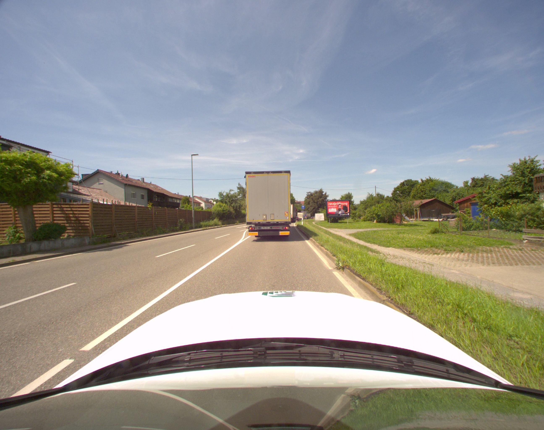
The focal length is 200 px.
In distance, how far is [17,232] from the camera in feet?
34.4

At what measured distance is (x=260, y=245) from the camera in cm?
1024

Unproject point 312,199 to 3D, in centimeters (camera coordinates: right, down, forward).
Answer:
(1023, -383, 5666)

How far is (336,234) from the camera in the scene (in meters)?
17.6

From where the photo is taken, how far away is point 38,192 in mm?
8862

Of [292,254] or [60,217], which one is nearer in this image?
[292,254]

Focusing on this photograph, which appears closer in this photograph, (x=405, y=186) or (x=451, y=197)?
(x=451, y=197)

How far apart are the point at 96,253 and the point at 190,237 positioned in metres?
6.17

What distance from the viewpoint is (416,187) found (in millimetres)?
59290

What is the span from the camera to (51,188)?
868 centimetres

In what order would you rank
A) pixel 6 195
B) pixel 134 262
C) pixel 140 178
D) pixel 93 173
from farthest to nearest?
pixel 140 178, pixel 93 173, pixel 6 195, pixel 134 262

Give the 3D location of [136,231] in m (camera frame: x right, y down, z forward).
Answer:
(-9.53, 1.16, 13.94)

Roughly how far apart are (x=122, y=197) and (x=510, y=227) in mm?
50992

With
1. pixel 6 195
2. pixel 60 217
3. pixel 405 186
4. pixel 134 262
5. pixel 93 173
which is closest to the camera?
pixel 134 262

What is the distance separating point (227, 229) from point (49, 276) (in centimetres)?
1620

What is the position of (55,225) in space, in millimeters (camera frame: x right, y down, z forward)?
(-9927, 529, 9159)

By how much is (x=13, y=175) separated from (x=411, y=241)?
62.8 ft

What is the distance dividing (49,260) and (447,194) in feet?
219

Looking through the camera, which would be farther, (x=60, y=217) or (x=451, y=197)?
(x=451, y=197)

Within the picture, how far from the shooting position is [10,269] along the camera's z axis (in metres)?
6.12

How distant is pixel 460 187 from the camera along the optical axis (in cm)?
5036

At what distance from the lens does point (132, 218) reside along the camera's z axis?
1367 cm

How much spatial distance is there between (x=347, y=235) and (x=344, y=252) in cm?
1136
